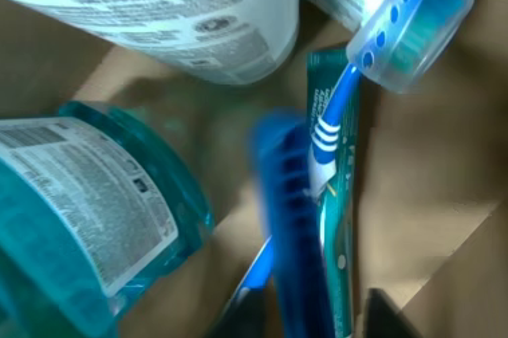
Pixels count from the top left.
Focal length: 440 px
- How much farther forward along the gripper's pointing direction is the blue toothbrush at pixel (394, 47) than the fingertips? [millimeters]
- 56 millimeters.
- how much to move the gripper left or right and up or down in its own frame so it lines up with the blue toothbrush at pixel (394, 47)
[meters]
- 0.023 meters to the right and 0.045 meters up.
